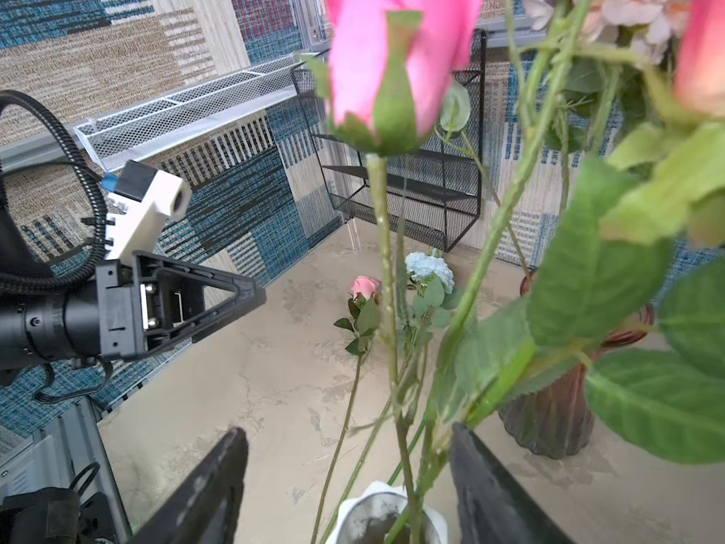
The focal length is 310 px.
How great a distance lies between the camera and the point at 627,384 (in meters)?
0.09

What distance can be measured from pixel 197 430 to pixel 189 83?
571 mm

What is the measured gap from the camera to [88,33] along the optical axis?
0.44m

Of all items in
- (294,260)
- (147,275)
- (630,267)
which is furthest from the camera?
(294,260)

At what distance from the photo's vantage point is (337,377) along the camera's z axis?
530 mm

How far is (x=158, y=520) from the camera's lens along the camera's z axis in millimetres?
61

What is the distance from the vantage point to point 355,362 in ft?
1.79

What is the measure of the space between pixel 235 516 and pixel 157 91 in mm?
652

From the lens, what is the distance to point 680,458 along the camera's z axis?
0.09m

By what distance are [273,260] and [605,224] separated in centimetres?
81.1

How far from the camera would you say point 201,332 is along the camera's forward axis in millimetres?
240

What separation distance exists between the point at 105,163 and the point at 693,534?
0.82 metres

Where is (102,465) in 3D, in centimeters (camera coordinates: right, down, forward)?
(-42.2, 29.2, 48.7)

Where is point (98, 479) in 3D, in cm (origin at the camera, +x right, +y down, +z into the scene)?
(-41.0, 29.9, 46.6)

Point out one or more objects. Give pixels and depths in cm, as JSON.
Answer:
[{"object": "white ribbed vase", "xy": [371, 492], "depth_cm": 18.7}]

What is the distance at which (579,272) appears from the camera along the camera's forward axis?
0.07 m

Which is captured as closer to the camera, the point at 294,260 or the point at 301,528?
the point at 301,528

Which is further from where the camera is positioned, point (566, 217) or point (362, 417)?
point (362, 417)
